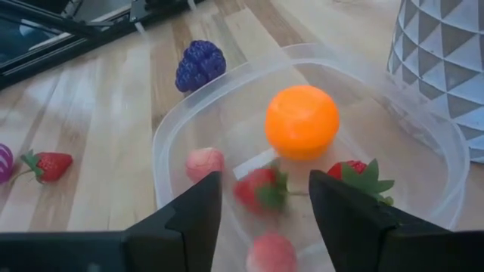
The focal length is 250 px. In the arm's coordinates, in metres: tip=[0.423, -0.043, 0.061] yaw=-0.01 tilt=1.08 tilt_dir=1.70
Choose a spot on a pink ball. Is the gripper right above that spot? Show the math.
Pink ball: pixel (206, 159)
Going straight down, the gripper lands at: (286, 235)
Gap right in the picture ≈ -0.053 m
Gap up in the picture ≈ 0.052 m
Picture right, in the arm's axes = (cos(yaw), sin(yaw)) = (cos(-0.01), sin(-0.01)) = (1.000, -0.010)
Picture up, in the arm's axes = (-sin(yaw), cos(yaw)) = (0.010, 1.000)
Move = gap right * picture right + gap up * picture up = -0.053 * (1.000, -0.010) + 0.052 * (0.010, 1.000) = (-0.052, 0.053) m
Target = tip + move = (0.423, -0.043) + (-0.052, 0.053) = (0.371, 0.010) m
Length of the move = sqrt((-0.052)^2 + 0.053^2) = 0.074 m
Lined up (within 0.02 m)? 0.074 >= 0.02, so no
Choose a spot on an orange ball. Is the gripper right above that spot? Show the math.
Orange ball: pixel (303, 116)
Going straight down, the gripper lands at: (286, 235)
Gap right in the picture ≈ 0.023 m
Gap up in the picture ≈ 0.060 m
Picture right, in the arm's axes = (cos(yaw), sin(yaw)) = (cos(-0.01), sin(-0.01)) = (1.000, -0.010)
Picture up, in the arm's axes = (-sin(yaw), cos(yaw)) = (0.010, 1.000)
Move = gap right * picture right + gap up * picture up = 0.023 * (1.000, -0.010) + 0.060 * (0.010, 1.000) = (0.024, 0.060) m
Target = tip + move = (0.423, -0.043) + (0.024, 0.060) = (0.447, 0.017) m
Length of the move = sqrt(0.024^2 + 0.060^2) = 0.065 m
Lined up (within 0.02 m)? 0.065 >= 0.02, so no
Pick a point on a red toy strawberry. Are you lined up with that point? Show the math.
Red toy strawberry: pixel (49, 163)
Going straight down, the gripper lands at: (286, 235)
Gap right in the picture ≈ -0.237 m
Gap up in the picture ≈ 0.088 m
Picture right, in the arm's axes = (cos(yaw), sin(yaw)) = (cos(-0.01), sin(-0.01)) = (1.000, -0.010)
Picture up, in the arm's axes = (-sin(yaw), cos(yaw)) = (0.010, 1.000)
Move = gap right * picture right + gap up * picture up = -0.237 * (1.000, -0.010) + 0.088 * (0.010, 1.000) = (-0.236, 0.090) m
Target = tip + move = (0.423, -0.043) + (-0.236, 0.090) = (0.187, 0.047) m
Length of the move = sqrt((-0.236)^2 + 0.090^2) = 0.253 m
Lined up (within 0.02 m)? 0.253 >= 0.02, so no
